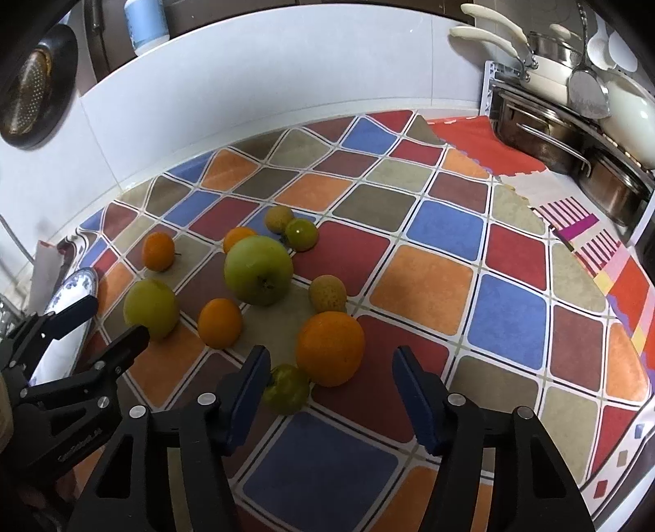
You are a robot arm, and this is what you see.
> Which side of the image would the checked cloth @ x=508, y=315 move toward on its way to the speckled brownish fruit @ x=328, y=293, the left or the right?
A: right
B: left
B
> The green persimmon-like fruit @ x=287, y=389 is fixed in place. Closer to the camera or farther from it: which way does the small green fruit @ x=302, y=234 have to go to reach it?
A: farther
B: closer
B
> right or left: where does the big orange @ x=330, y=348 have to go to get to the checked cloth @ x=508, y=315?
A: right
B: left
A
